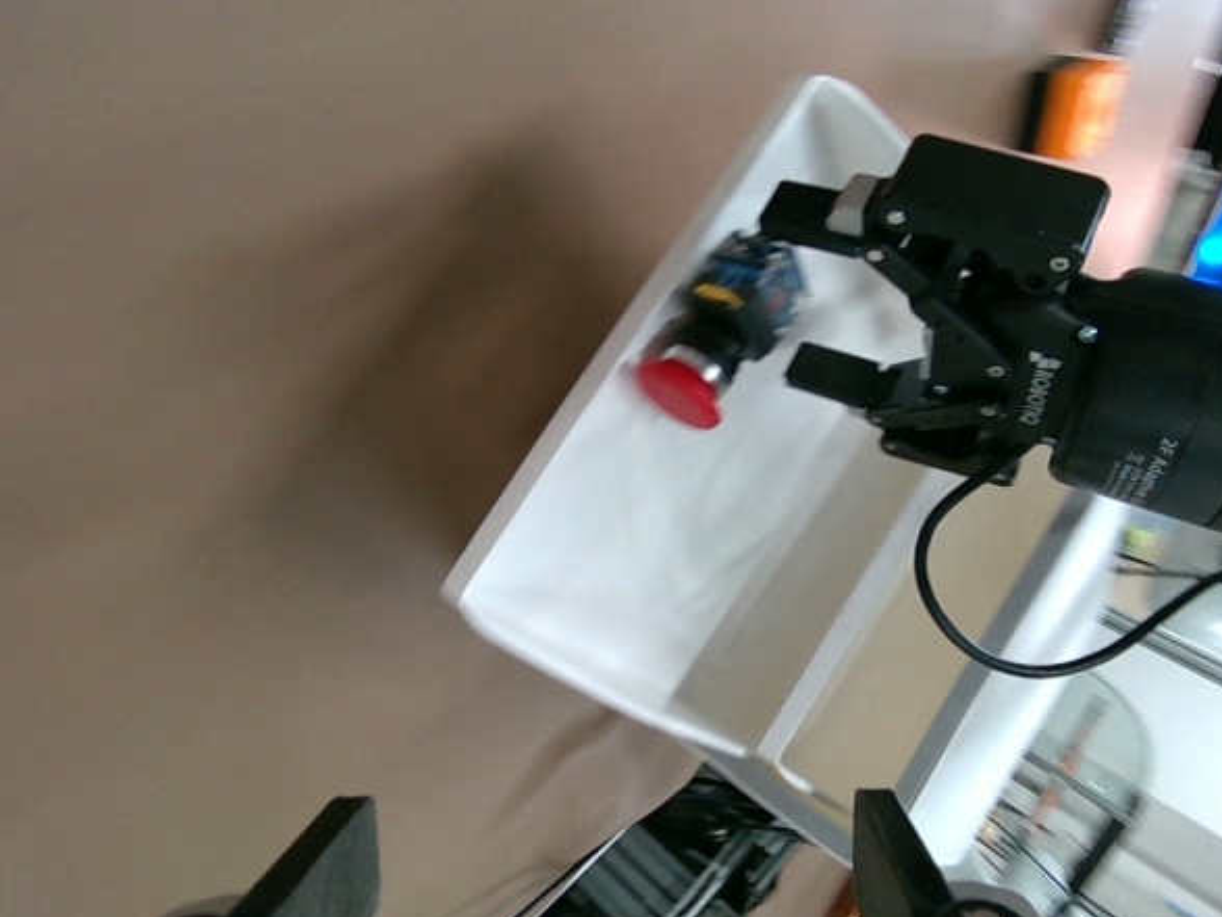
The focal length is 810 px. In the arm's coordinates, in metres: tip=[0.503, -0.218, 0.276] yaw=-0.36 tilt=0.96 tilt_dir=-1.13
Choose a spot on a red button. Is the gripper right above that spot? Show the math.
Red button: at (672, 383)
Spot straight below the gripper: (138, 353)
Error right in the picture ≈ 0.134 m
Error up in the picture ≈ -0.007 m
Picture right, in the arm's axes = (cos(yaw), sin(yaw)) = (cos(-0.36), sin(-0.36)) = (0.936, -0.352)
Picture up, in the arm's axes = (-sin(yaw), cos(yaw)) = (0.352, 0.936)
Move = error right * picture right + error up * picture up = 0.134 * (0.936, -0.352) + (-0.007) * (0.352, 0.936) = (0.123, -0.054) m
New position = tip + move = (0.503, -0.218) + (0.123, -0.054) = (0.626, -0.272) m
Distance to move = sqrt(0.123^2 + (-0.054)^2) = 0.134 m
Lined up (within 0.02 m)? 0.134 >= 0.02, so no
